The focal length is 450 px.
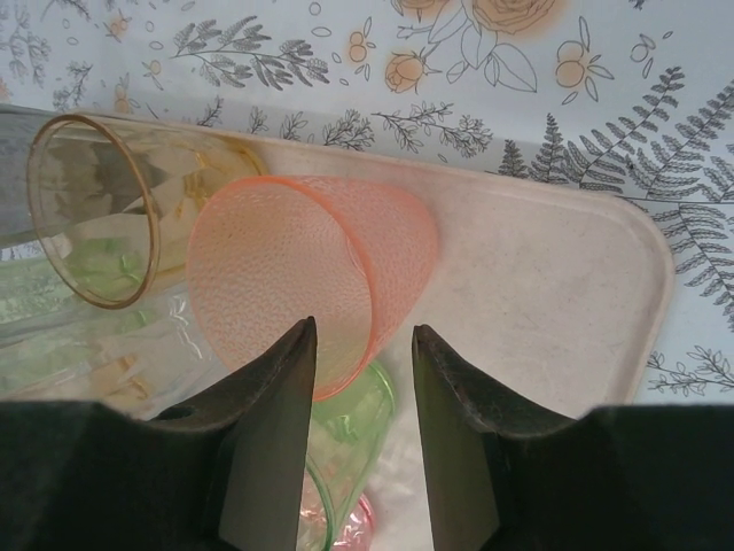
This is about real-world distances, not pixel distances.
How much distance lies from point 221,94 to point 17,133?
4.08 inches

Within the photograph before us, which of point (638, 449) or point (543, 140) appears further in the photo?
point (543, 140)

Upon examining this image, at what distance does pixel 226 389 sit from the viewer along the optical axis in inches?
3.47

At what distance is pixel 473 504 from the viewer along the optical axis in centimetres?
6.5

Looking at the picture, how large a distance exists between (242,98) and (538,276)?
0.186 m

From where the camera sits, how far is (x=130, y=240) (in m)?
0.221

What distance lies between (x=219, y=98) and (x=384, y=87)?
105mm

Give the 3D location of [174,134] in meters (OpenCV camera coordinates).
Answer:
(-0.089, -0.064, 0.206)

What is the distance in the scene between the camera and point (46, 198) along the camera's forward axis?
21.1 cm

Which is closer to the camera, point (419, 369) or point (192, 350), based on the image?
point (419, 369)

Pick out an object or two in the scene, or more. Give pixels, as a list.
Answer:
- orange-pink glass (310,276)

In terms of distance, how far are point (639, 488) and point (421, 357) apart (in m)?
0.087

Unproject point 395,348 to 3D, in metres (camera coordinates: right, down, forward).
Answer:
(0.014, 0.041, 0.247)

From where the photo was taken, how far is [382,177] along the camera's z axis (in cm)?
22.6

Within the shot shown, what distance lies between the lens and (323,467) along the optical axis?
175 millimetres

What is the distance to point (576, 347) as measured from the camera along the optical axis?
0.671 ft

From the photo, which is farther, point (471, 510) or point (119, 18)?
point (119, 18)

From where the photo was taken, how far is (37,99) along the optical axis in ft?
1.095
